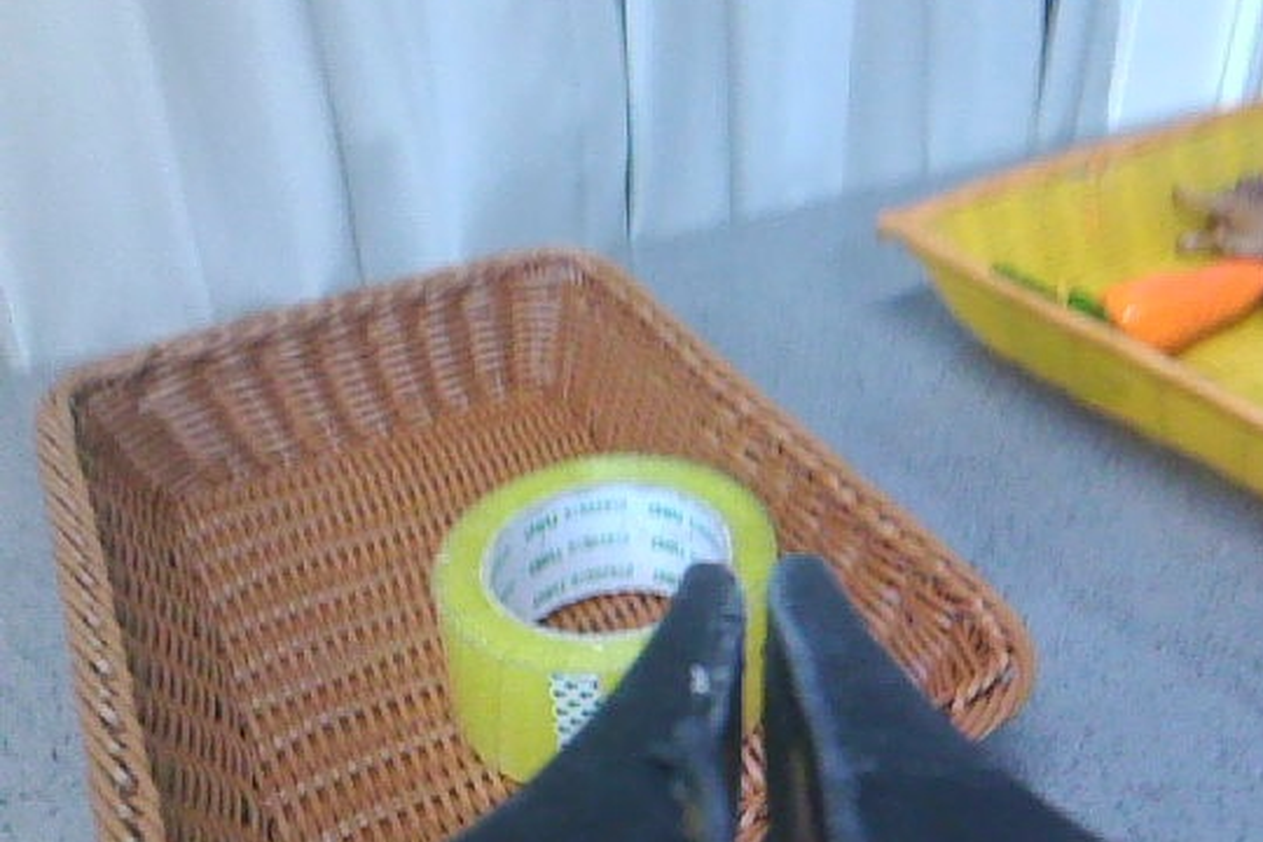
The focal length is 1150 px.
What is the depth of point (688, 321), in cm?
64.4
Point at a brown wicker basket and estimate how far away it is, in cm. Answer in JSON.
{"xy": [263, 475], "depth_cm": 49.6}
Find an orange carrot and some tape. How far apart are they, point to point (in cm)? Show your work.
Orange carrot: pixel (1165, 309), depth ~ 56.5 cm
Tape: pixel (585, 527), depth ~ 40.9 cm
Difference across the image ~ 27.5 cm
Depth difference = 56.5 - 40.9 = 15.6 cm
Total distance = sqrt(difference across the image**2 + depth difference**2) = sqrt(27.5**2 + 15.6**2) = 31.6 cm
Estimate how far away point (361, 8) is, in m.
0.61
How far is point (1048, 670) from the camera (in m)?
0.41
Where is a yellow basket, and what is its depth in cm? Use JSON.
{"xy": [1072, 218], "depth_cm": 65.6}
